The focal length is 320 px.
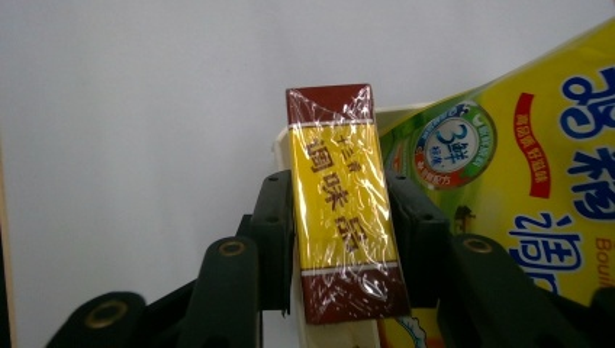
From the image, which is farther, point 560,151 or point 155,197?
point 155,197

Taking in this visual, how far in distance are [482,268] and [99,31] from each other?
255mm

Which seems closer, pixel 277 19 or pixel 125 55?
pixel 125 55

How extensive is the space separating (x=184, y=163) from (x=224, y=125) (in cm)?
3.6

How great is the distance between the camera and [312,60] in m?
0.235

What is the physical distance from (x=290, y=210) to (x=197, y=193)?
13.5 cm

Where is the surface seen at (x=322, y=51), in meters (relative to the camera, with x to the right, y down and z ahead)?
(0.012, -0.092, 0.237)

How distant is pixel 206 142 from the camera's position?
0.698 ft

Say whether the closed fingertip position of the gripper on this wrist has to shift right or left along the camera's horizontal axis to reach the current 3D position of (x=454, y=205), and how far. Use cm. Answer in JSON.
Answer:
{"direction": "right", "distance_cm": 4.1}

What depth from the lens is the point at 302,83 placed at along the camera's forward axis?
0.757ft

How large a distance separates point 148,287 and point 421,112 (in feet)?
0.622

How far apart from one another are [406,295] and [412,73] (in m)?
0.213

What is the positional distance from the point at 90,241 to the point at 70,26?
0.141 metres

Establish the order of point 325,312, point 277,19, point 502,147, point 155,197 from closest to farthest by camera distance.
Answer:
point 325,312 < point 502,147 < point 155,197 < point 277,19

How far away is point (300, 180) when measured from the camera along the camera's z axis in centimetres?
8.4

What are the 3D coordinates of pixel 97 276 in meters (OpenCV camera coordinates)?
(-0.127, 0.062, 0.190)

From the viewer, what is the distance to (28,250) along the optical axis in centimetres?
18.5

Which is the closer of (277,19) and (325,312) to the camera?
(325,312)

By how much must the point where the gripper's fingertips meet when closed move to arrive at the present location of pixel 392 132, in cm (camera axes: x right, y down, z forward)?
(4.2, -3.1, 7.5)

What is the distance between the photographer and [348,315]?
7.4 centimetres

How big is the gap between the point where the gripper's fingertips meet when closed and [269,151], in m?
0.115

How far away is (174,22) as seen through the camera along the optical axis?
22.0 centimetres

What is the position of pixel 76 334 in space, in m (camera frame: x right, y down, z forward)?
(-0.037, 0.026, 0.050)

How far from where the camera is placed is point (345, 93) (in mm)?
90

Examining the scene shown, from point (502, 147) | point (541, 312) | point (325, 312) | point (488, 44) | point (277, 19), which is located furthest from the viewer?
point (488, 44)

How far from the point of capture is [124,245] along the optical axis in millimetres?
195

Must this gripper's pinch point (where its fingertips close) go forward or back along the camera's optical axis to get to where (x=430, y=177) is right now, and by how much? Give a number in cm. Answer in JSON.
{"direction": "forward", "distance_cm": 2.4}
